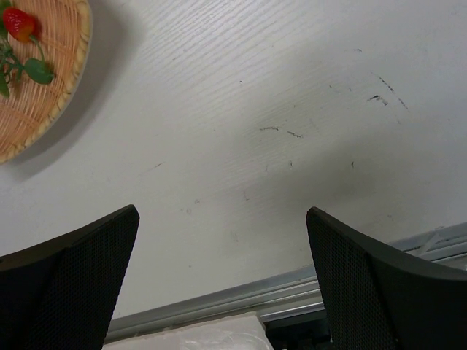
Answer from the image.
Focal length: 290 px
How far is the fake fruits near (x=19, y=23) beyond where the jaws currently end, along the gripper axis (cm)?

16.9 cm.

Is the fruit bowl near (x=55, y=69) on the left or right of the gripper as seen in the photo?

Left.

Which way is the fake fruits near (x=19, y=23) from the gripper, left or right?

Left.

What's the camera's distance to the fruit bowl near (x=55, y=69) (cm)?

25.2 cm.

